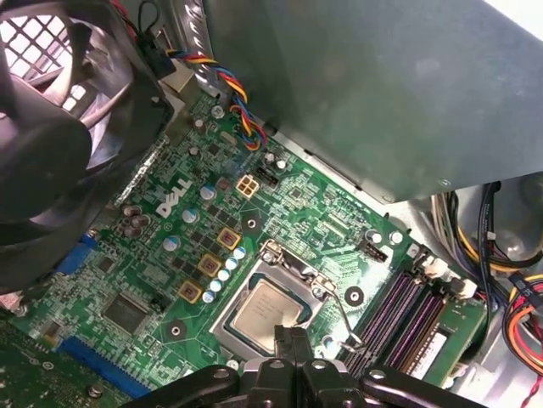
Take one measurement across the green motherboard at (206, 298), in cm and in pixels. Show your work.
True size ≈ 16.0 cm
Opposite edges: (143, 386), (305, 163)
Apparent size = √((305 - 143)² + (386 - 163)²) = 276 px
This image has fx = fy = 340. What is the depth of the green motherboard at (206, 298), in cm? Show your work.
Distance from the camera = focal length × true size / apparent size = 340 × 16.0 / 276 = 19.7 cm
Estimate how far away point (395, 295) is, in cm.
19.8
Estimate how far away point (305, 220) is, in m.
0.203
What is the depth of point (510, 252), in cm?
22.0
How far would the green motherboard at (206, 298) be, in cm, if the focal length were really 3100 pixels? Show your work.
Distance from the camera = focal length × true size / apparent size = 3100 × 16.0 / 276 = 179.7 cm
